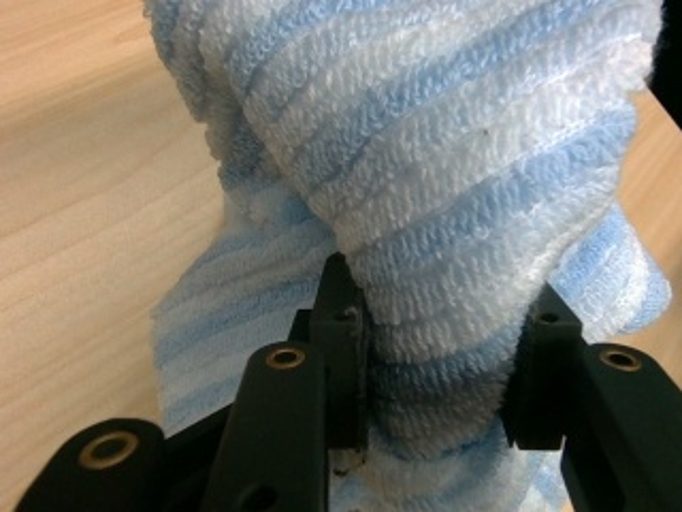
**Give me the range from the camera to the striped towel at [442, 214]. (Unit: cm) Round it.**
7 cm

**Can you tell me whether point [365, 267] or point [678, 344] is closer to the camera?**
point [365, 267]

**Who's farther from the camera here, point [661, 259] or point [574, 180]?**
point [661, 259]

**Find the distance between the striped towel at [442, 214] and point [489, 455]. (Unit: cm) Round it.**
5 cm

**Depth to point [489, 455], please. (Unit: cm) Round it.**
9 cm

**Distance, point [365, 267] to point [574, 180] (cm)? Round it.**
4 cm

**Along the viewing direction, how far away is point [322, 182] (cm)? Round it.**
8 cm

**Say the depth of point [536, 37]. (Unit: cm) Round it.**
7 cm

